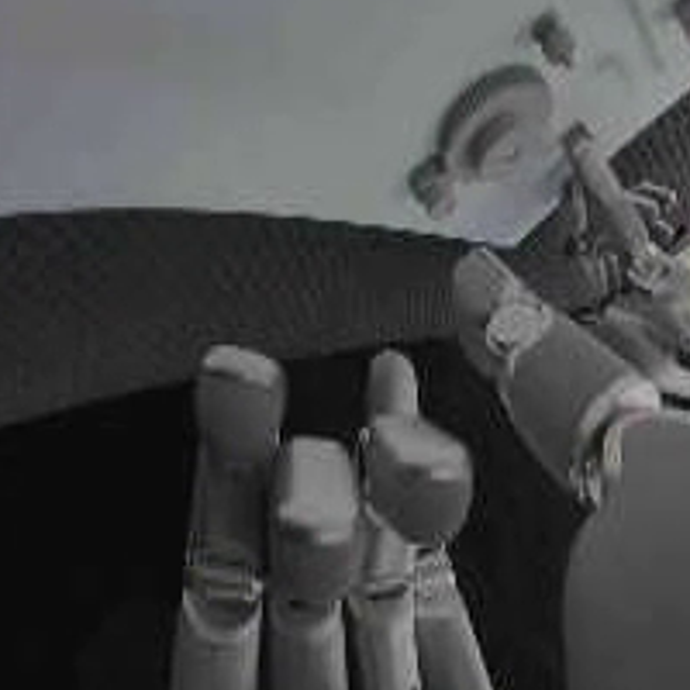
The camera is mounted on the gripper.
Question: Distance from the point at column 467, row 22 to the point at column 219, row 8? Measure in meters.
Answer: 0.092 m

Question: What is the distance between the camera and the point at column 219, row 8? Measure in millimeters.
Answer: 126 mm

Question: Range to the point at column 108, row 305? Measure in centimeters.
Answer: 20.7 cm

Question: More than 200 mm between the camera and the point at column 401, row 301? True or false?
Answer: true

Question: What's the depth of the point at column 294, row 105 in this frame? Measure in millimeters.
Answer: 170 mm

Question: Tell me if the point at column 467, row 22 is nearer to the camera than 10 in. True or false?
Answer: true

